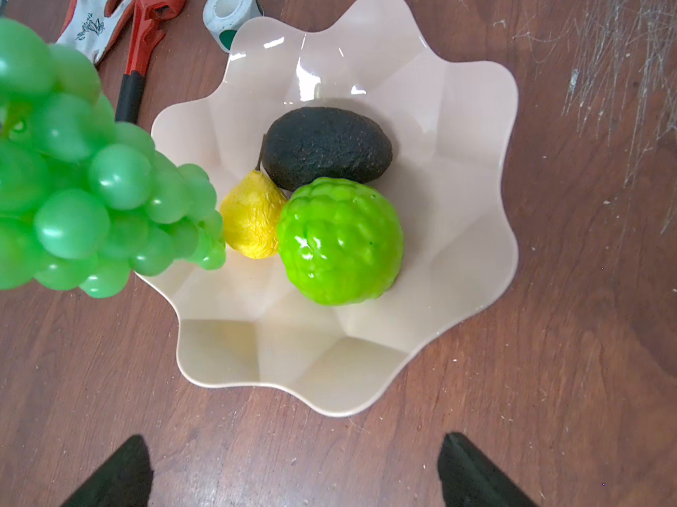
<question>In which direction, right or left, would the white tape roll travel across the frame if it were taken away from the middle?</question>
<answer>left</answer>
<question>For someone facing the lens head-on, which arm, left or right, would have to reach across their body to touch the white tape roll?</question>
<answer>left</answer>
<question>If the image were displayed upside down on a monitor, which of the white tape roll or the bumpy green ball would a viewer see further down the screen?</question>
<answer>the white tape roll</answer>
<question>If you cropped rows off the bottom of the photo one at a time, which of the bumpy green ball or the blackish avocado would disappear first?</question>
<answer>the bumpy green ball</answer>
